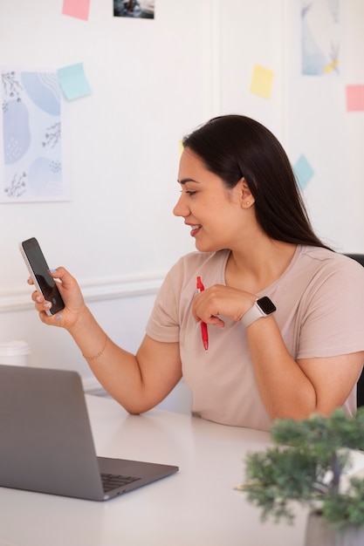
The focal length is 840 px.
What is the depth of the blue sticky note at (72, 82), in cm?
222.7
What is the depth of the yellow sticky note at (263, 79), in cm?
271.1
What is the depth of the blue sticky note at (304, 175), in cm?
289.1
